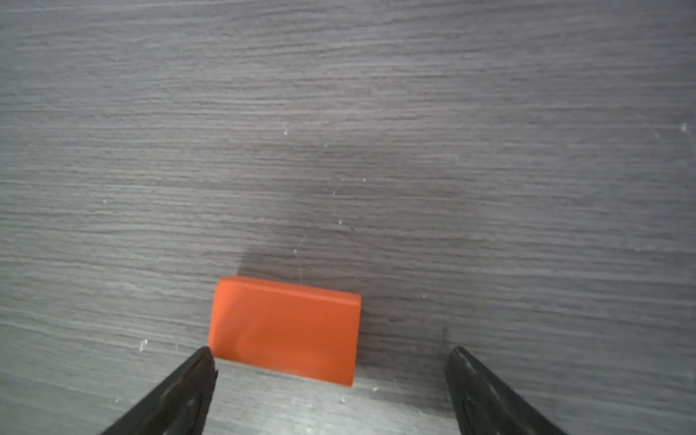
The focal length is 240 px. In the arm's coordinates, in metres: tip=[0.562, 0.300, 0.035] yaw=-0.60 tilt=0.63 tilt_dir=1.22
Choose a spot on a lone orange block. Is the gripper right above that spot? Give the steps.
Lone orange block: at (284, 330)
Going straight down, the gripper lands at: (337, 358)
Error right in the picture ~ -0.019 m
Error up in the picture ~ 0.011 m
Picture right, in the arm's axes = (cos(yaw), sin(yaw)) = (cos(-0.60), sin(-0.60)) = (0.825, -0.565)
Picture up, in the arm's axes = (-sin(yaw), cos(yaw)) = (0.565, 0.825)
Move = error right * picture right + error up * picture up = -0.019 * (0.825, -0.565) + 0.011 * (0.565, 0.825) = (-0.009, 0.020) m
New position = tip + move = (0.562, 0.300) + (-0.009, 0.020) = (0.553, 0.320) m
Distance to move = sqrt((-0.009)**2 + 0.020**2) = 0.022 m
Lined up (within 0.02 m)? 0.022 >= 0.02, so no
